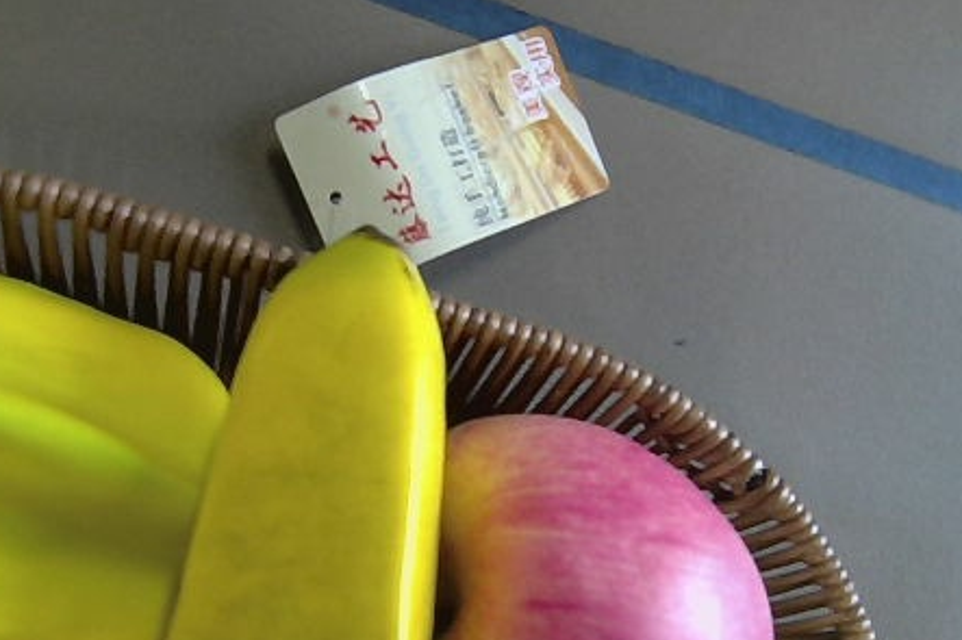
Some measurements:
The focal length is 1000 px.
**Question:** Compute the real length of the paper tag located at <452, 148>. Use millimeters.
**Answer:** 71 millimeters

